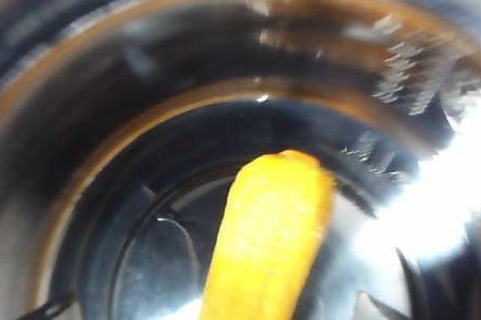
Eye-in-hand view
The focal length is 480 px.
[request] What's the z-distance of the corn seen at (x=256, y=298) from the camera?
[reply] roughly 16.3 centimetres
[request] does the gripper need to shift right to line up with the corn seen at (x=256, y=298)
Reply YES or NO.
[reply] YES
